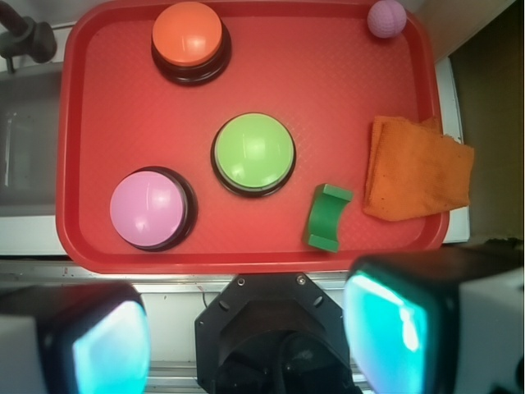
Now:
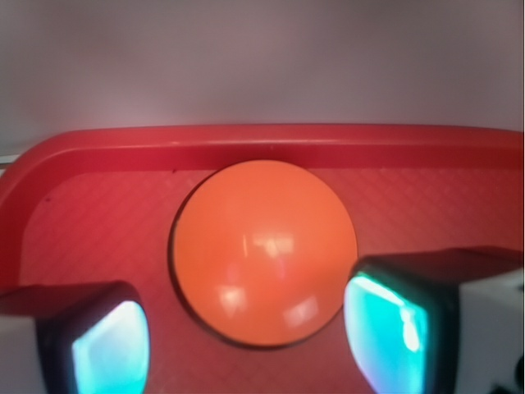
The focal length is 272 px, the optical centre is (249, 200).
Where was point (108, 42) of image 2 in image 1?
out of view
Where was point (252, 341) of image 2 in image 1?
[180, 61]
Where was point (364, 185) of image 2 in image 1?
[243, 23]
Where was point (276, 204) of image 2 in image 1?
[191, 15]
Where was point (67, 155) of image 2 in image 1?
[107, 11]
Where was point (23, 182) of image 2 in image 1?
[87, 23]
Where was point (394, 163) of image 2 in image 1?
[258, 13]
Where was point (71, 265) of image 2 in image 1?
[109, 60]
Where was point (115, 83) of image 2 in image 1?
out of view
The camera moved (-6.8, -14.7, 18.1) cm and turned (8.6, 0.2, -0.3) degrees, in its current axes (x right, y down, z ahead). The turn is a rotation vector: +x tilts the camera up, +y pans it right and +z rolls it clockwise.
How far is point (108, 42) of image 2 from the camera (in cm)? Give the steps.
In image 1: out of view, so can't triangulate
Estimated depth ≈ 9.6 cm
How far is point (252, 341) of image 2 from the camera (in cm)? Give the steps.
In image 1: (180, 61)
Lens distortion: small
Corrected for the turn = (180, 61) rotated by (-8.6, -0.2, 0.3) degrees = (184, 109)
Parallax in y = 109 − 341 = -232 px
Pixels from centre = 109 − 200 = -91 px
Depth = (focal length × move down − pixels from centre × move ahead) ÷ parallax = (272 × (-14.7) − (-91) × 18.1) ÷ (-232) = (-3998.4 − (-1647.1)) ÷ (-232) = -2351.3 ÷ (-232) = 10.1 cm
